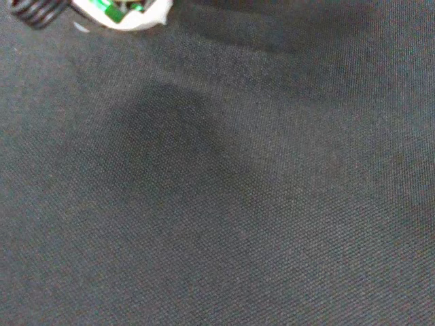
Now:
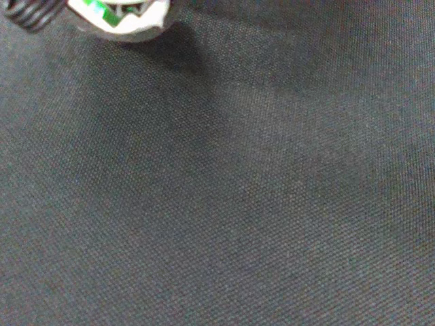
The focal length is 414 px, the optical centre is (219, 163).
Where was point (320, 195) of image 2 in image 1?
[318, 200]
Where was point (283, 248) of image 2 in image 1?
[285, 246]
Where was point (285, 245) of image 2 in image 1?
[287, 243]
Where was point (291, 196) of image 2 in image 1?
[292, 201]
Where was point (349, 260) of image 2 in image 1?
[343, 256]
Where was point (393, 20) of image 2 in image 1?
[383, 42]
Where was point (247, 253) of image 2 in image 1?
[255, 251]
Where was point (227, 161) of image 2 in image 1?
[237, 172]
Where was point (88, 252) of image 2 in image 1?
[121, 250]
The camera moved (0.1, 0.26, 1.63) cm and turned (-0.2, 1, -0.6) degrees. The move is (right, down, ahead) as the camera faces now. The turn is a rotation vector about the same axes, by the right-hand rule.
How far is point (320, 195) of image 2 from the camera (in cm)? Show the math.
Match in image 1: (318, 200)
Lens distortion: small
Without the rotation = (318, 200) rotated by (0.2, -1, 0.6) degrees = (310, 199)
Parallax in x = 310 − 320 = -10 px
Pixels from centre = 310 − 219 = 91 px
Depth = (focal length × move right − pixels from centre × move ahead) ÷ parallax = (414 × 0.1 − 91 × 1.63) ÷ (-10) = (41.4 − 148.33) ÷ (-10) = -106.93 ÷ (-10) = 10.7 cm
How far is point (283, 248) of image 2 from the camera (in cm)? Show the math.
Match in image 1: (285, 246)
Lens distortion: small
Without the rotation = (285, 246) rotated by (0.2, -1, 0.6) degrees = (277, 245)
Parallax in x = 277 − 283 = -6 px, too small to triangulate
Depth ≈ 9.4 cm
